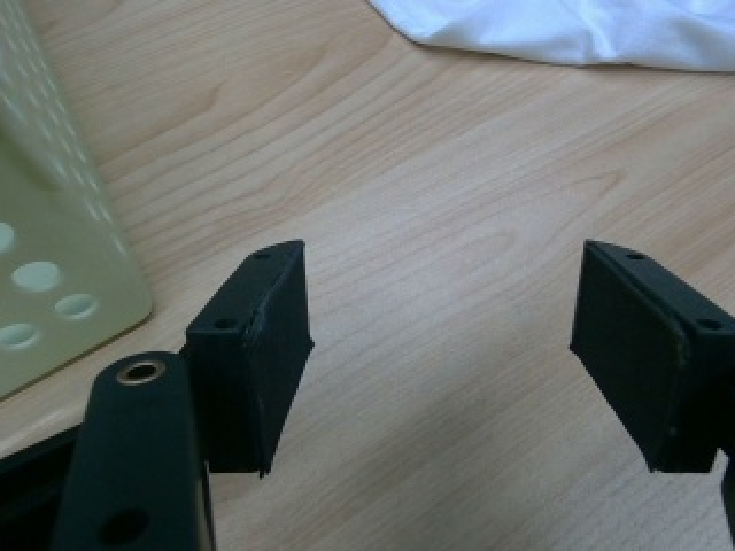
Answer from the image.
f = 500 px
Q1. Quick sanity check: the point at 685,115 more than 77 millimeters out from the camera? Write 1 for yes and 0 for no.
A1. 1

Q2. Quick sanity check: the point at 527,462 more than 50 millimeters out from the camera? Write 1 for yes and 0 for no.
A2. 1

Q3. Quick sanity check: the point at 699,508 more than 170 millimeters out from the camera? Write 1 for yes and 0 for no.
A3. 0

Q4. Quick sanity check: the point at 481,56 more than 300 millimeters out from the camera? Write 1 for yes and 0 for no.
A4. 0

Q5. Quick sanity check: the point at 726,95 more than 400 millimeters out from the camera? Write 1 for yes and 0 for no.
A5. 0

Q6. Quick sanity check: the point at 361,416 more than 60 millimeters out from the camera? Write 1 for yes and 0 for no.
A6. 1

